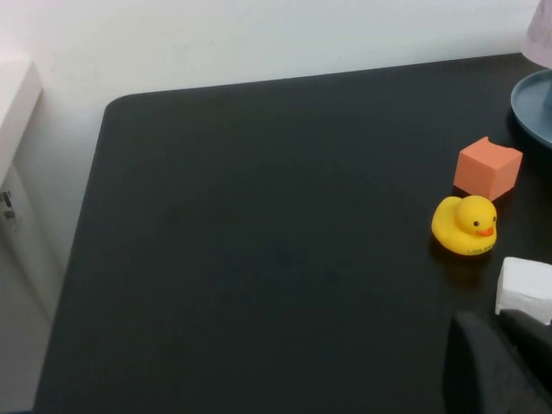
depth of the spot at 38,190:
78 centimetres.
depth to the white cube at 528,290:
38 centimetres.
viewer distance to the spot at 397,342:
38 centimetres.
viewer distance to the spot at 27,184:
77 centimetres.
farther object (the spot at 368,315 | the spot at 80,124):
The spot at 80,124.
the spot at 479,73 → the white cube at 528,290 length:
41 centimetres.
the spot at 479,73 camera range:
70 centimetres.
the spot at 262,70 range from camera:
71 centimetres.
